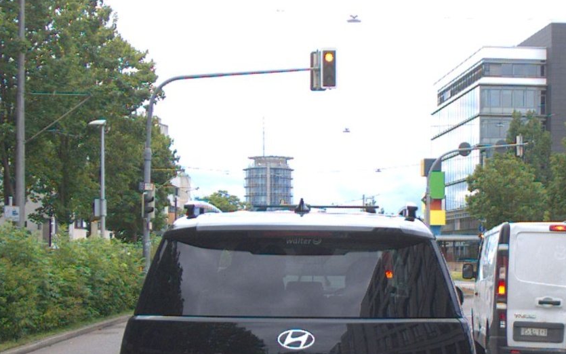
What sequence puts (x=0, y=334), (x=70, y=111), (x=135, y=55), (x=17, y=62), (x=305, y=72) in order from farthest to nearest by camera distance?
(x=135, y=55)
(x=70, y=111)
(x=17, y=62)
(x=305, y=72)
(x=0, y=334)

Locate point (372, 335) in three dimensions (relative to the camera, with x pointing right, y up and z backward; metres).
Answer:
(0.40, -0.66, -4.78)

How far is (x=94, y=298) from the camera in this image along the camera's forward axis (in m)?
23.6

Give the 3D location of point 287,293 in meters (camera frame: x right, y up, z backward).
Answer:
(0.03, -0.70, -6.93)

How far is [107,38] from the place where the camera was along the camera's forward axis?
50.2 m

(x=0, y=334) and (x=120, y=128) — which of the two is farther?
(x=120, y=128)

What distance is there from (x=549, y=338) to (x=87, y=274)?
37.9ft

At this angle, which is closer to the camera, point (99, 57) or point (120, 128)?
point (99, 57)

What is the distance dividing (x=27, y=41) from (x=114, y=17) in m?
8.84

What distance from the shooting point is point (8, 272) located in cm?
1770

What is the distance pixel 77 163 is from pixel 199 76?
20.9 meters

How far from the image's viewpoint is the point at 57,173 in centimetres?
4706

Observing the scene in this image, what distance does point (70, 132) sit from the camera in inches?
1830

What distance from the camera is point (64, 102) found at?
141ft

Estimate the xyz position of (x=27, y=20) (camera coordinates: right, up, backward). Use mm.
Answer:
(-11231, 6558, -49416)

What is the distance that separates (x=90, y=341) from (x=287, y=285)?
13.9 metres

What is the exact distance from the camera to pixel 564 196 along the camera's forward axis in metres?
66.3

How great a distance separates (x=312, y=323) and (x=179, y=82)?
24778 millimetres

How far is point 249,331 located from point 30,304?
1438cm

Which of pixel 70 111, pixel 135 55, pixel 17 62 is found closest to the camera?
pixel 17 62

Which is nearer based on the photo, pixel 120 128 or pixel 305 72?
pixel 305 72

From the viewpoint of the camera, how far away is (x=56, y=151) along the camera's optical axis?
50.4 metres

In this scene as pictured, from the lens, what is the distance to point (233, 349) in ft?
16.1
